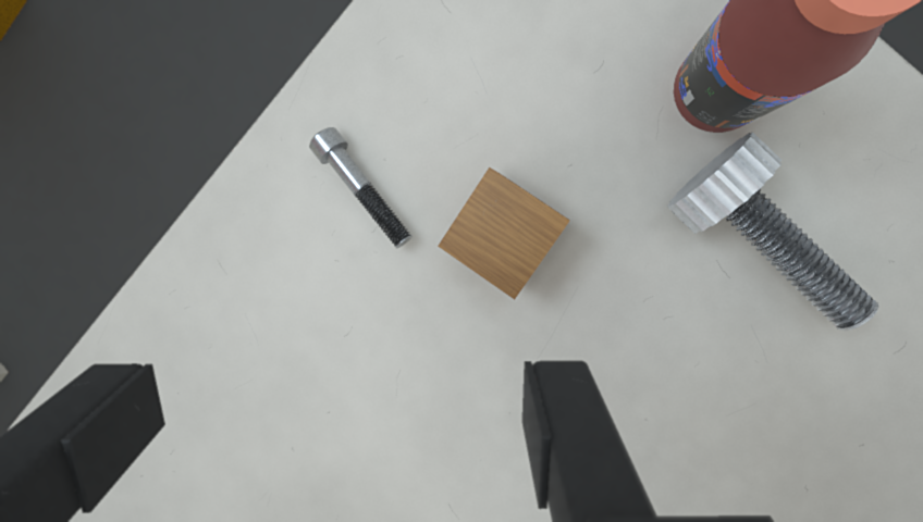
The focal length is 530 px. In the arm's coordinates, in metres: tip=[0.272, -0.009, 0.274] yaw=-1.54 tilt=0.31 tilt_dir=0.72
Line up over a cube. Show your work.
Cube: at (503, 233)
Where the gripper would land: (492, 274)
Error right in the image ~ 0.012 m
Error up in the image ~ 0.025 m
Image right, in the arm's axes = (cos(yaw), sin(yaw)) = (cos(-1.54), sin(-1.54)) = (0.031, -1.000)
Image up, in the arm's axes = (-sin(yaw), cos(yaw)) = (1.000, 0.031)
Move = error right * image right + error up * image up = 0.012 * (0.031, -1.000) + 0.025 * (1.000, 0.031) = (0.025, -0.011) m
Goal = tip + move = (0.272, -0.009) + (0.025, -0.011) = (0.297, -0.020) m
Length of the move = sqrt(0.025**2 + (-0.011)**2) = 0.027 m
Already lined up (within 0.02 m)? 0.027 >= 0.02, so no
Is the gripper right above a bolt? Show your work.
Bolt: at (358, 183)
Where the gripper would land: (492, 274)
Error right in the image ~ -0.070 m
Error up in the image ~ 0.051 m
Image right, in the arm's axes = (cos(yaw), sin(yaw)) = (cos(-1.54), sin(-1.54)) = (0.031, -1.000)
Image up, in the arm's axes = (-sin(yaw), cos(yaw)) = (1.000, 0.031)
Move = error right * image right + error up * image up = -0.070 * (0.031, -1.000) + 0.051 * (1.000, 0.031) = (0.049, 0.072) m
Goal = tip + move = (0.272, -0.009) + (0.049, 0.072) = (0.321, 0.063) m
Length of the move = sqrt(0.049**2 + 0.072**2) = 0.087 m
Lined up (within 0.02 m)? 0.087 >= 0.02, so no
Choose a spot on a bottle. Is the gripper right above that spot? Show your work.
Bottle: at (774, 56)
Where the gripper would land: (492, 274)
Error right in the image ~ 0.104 m
Error up in the image ~ 0.081 m
Image right, in the arm's axes = (cos(yaw), sin(yaw)) = (cos(-1.54), sin(-1.54)) = (0.031, -1.000)
Image up, in the arm's axes = (-sin(yaw), cos(yaw)) = (1.000, 0.031)
Move = error right * image right + error up * image up = 0.104 * (0.031, -1.000) + 0.081 * (1.000, 0.031) = (0.084, -0.101) m
Goal = tip + move = (0.272, -0.009) + (0.084, -0.101) = (0.356, -0.110) m
Length of the move = sqrt(0.084**2 + (-0.101)**2) = 0.131 m
Lined up (within 0.02 m)? 0.131 >= 0.02, so no
